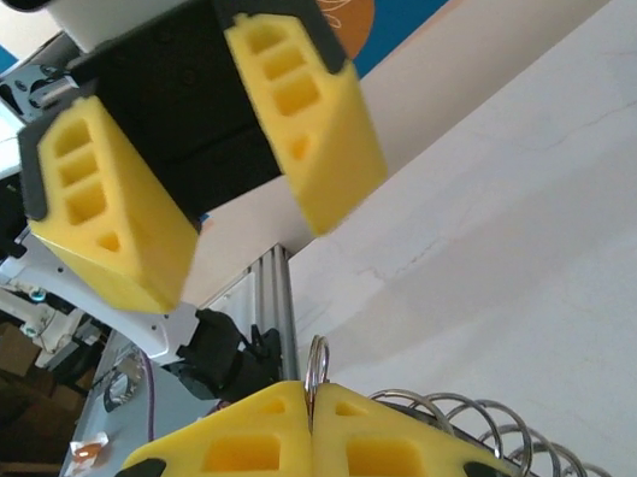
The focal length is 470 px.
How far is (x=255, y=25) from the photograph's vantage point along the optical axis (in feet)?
0.414

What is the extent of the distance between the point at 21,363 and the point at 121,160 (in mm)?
3171

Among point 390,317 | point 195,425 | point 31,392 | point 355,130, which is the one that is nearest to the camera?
point 195,425

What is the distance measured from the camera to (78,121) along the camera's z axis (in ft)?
0.418

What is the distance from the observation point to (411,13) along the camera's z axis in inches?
26.65

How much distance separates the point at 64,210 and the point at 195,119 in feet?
0.204

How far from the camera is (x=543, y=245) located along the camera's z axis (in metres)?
0.462

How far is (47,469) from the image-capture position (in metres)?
2.667

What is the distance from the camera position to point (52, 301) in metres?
1.316

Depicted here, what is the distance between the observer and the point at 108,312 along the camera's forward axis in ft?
1.548

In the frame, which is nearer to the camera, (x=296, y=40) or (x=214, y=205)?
(x=296, y=40)

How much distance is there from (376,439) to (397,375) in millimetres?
432

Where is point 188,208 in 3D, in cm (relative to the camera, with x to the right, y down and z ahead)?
(-4.9, -1.1, 17.6)

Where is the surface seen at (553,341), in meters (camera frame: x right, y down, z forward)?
(0.194, 0.085, 0.393)

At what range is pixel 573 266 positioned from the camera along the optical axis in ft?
1.391

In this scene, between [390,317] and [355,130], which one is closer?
[355,130]

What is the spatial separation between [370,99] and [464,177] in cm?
21.4

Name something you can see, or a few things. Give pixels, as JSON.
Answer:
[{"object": "thin silver metal ring", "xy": [319, 361]}]
